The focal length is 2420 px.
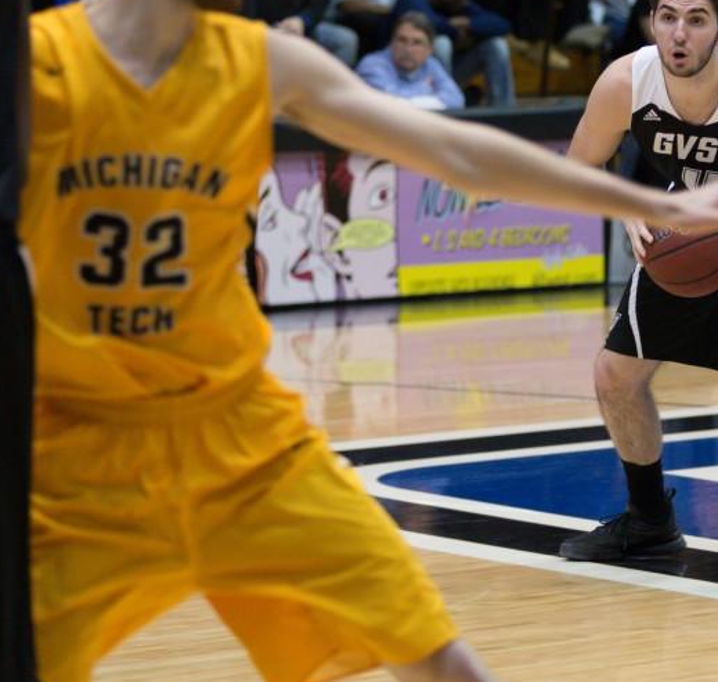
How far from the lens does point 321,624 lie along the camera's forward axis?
3.58 meters

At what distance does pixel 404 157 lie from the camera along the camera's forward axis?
11.4 feet

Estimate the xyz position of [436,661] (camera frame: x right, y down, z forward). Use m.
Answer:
(0.11, 0.46, 3.53)

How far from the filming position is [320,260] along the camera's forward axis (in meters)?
13.2

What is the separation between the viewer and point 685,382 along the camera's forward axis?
10707mm

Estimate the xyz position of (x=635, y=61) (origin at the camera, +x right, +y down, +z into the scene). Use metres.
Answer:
(0.78, -0.78, 6.77)

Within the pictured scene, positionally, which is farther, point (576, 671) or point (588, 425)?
point (588, 425)

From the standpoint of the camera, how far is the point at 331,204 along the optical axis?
13.1m

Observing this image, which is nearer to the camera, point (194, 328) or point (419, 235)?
point (194, 328)

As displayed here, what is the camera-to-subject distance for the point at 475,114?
13353mm

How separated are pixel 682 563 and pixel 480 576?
617 mm

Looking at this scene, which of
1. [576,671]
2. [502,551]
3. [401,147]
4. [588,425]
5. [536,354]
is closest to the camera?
[401,147]

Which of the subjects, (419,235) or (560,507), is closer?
(560,507)

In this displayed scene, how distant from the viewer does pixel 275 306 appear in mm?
13090

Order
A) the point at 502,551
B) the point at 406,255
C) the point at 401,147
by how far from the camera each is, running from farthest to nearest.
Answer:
the point at 406,255 → the point at 502,551 → the point at 401,147

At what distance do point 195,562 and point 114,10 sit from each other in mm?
809

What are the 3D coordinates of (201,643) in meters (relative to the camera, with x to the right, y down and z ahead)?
(-0.40, 0.77, 6.16)

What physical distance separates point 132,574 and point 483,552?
378cm

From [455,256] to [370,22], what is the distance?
5.08 feet

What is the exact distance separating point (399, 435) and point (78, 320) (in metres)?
5.80

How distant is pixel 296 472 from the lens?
3549 mm

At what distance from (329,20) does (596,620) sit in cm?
833

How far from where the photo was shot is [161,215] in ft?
11.3
